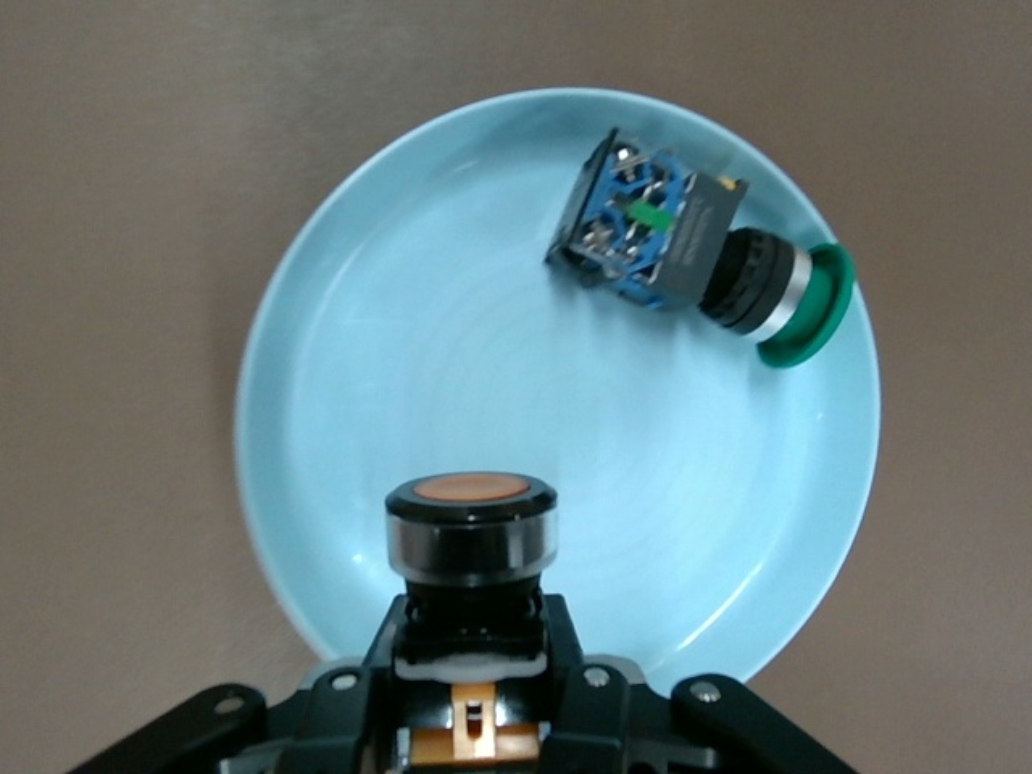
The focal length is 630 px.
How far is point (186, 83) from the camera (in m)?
0.161
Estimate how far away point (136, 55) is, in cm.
15.8
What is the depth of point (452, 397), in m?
0.180
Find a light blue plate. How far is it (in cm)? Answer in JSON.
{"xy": [416, 347], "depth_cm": 17.7}
